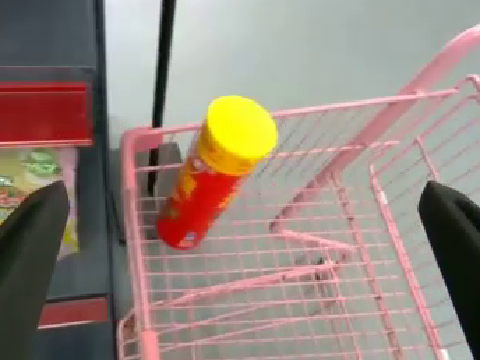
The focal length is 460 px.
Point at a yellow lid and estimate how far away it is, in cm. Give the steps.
Location: (240, 124)
Endpoints: (214, 100), (267, 154)
Span in pixels = √((267 − 214)² + (154 − 100)²) = 76 px
Real span ≈ 7.0 cm
Distance from the camera = focal length × real span / span in pixels = 460 × 7.0 / 76 = 42.4 cm
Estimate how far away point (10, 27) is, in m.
0.269
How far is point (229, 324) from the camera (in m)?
1.145
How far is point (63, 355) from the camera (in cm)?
96.7
